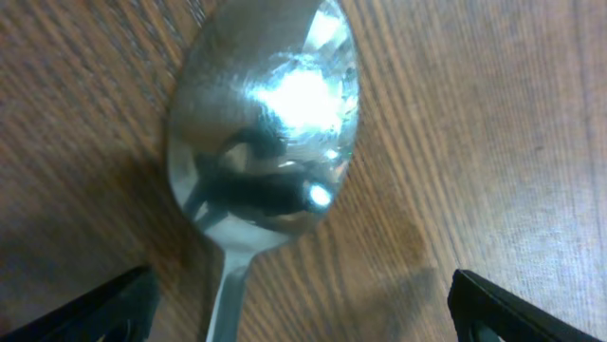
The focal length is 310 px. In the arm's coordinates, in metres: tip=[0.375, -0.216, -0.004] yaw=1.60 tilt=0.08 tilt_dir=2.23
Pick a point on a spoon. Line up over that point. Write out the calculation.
Spoon: pixel (264, 107)
Going straight down, the gripper lands at: (299, 272)
Gap right in the image ≈ -0.008 m
Gap up in the image ≈ 0.053 m
Image right, in the arm's axes = (cos(yaw), sin(yaw)) = (cos(1.60), sin(1.60)) = (-0.029, 1.000)
Image up, in the arm's axes = (-sin(yaw), cos(yaw)) = (-1.000, -0.029)
Move = gap right * image right + gap up * image up = -0.008 * (-0.029, 1.000) + 0.053 * (-1.000, -0.029) = (-0.053, -0.010) m
Target = tip + move = (0.375, -0.216) + (-0.053, -0.010) = (0.322, -0.226) m
Distance to move = sqrt((-0.053)^2 + (-0.010)^2) = 0.054 m
Already lined up (within 0.02 m)? 0.054 >= 0.02, so no
